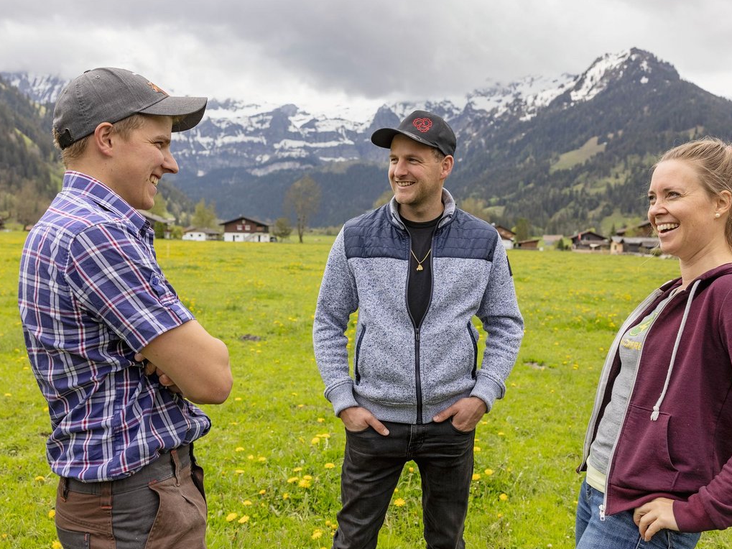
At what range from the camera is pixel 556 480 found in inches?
270

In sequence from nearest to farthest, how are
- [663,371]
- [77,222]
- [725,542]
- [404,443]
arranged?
[77,222] → [663,371] → [404,443] → [725,542]

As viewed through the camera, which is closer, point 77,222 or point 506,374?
point 77,222

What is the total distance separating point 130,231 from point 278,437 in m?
5.96

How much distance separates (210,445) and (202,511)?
510 cm

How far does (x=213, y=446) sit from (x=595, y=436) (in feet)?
18.7

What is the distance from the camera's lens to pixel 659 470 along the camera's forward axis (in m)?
2.53

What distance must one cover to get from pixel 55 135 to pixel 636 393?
3.09 m

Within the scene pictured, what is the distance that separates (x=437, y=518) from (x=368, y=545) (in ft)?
1.78

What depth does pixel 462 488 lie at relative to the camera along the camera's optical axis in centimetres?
407

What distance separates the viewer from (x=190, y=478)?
2726mm

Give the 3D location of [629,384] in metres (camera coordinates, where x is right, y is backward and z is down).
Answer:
(1.38, -2.87, 0.58)

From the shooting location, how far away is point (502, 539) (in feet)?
17.8

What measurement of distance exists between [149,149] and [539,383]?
1031cm

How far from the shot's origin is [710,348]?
8.17 feet

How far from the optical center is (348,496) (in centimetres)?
397

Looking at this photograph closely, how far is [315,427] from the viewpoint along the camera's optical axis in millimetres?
8273

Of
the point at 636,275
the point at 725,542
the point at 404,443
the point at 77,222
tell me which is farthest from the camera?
the point at 636,275

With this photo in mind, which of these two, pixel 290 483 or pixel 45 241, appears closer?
pixel 45 241

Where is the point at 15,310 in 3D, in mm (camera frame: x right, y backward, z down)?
(-10733, -16502, 1113)

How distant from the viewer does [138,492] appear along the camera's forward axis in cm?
245

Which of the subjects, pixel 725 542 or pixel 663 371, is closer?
pixel 663 371

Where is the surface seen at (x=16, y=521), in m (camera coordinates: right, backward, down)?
(-3.49, -5.39, 2.47)
